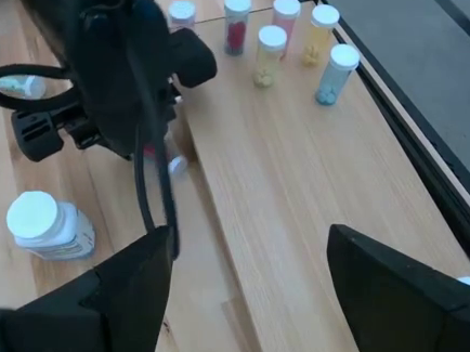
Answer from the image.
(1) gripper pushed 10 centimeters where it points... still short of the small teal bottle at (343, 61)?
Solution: Yes.
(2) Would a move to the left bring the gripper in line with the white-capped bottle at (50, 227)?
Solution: Yes.
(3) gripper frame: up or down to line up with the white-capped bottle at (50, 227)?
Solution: down
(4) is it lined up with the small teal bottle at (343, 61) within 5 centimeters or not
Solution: No.
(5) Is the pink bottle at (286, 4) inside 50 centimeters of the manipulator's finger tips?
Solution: Yes.
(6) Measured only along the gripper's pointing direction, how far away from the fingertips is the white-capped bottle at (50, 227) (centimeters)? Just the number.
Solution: 14.3
